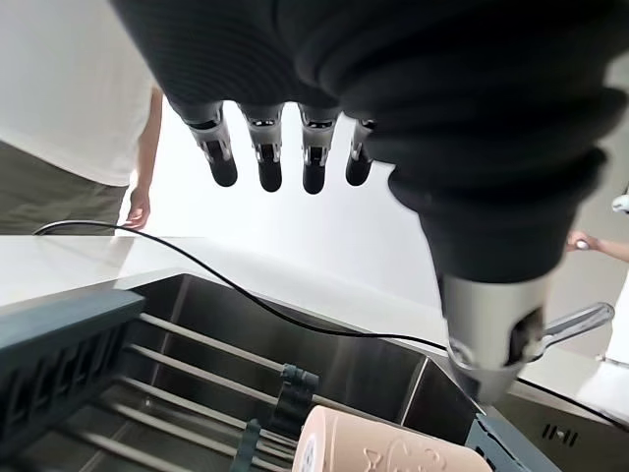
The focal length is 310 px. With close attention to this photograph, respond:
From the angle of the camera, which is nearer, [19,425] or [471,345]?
[471,345]

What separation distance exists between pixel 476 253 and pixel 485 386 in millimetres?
71

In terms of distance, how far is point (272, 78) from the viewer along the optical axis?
7.7 cm

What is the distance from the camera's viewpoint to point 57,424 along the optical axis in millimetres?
195

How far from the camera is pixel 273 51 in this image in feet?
0.226

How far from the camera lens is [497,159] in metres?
0.062

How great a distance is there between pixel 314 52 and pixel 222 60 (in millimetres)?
23

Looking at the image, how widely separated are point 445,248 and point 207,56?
0.075 meters

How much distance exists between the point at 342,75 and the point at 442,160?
0.028 meters

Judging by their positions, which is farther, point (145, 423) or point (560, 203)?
point (145, 423)

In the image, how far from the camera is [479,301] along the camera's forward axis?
9.1 centimetres

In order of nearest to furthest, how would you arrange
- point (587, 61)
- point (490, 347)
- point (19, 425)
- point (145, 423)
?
point (587, 61)
point (490, 347)
point (19, 425)
point (145, 423)

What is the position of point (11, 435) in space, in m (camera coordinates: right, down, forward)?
(-0.167, 0.099, 0.163)

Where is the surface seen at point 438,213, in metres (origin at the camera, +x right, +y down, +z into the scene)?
(0.029, -0.010, 0.076)

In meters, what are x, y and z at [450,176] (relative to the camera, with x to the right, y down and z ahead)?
(0.030, -0.017, 0.070)

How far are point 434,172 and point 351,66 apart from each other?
1.14 inches

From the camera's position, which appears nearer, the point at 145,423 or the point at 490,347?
the point at 490,347

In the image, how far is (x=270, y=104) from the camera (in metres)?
0.088

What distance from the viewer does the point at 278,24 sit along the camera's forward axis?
6.2cm

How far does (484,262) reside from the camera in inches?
3.20

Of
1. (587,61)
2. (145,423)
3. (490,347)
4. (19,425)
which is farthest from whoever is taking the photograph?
(145,423)

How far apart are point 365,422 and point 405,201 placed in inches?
6.02

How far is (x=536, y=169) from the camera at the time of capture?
0.202ft
